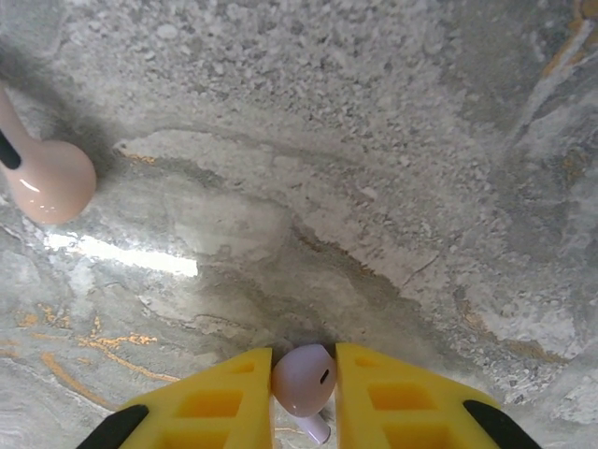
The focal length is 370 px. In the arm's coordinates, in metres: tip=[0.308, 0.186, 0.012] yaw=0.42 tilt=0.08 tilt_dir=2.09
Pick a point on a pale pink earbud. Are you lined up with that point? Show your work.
Pale pink earbud: pixel (304, 376)
Spot straight below the gripper: (304, 363)
Error right in the picture ~ 0.000 m
Error up in the picture ~ 0.005 m (measured in the arm's xy plane; from this camera angle, the point appears below the landing spot)
Picture right, in the arm's axes = (cos(yaw), sin(yaw)) = (cos(0.42), sin(0.42)) = (0.913, 0.408)
Picture up, in the arm's axes = (-sin(yaw), cos(yaw)) = (-0.408, 0.913)
Move = error right * picture right + error up * picture up = 0.000 * (0.913, 0.408) + 0.005 * (-0.408, 0.913) = (-0.002, 0.005) m
Target = tip + move = (0.308, 0.186) + (-0.002, 0.005) = (0.306, 0.191) m
Distance to move = sqrt((-0.002)**2 + 0.005**2) = 0.005 m
Lined up (within 0.02 m)? 0.005 < 0.02, so yes
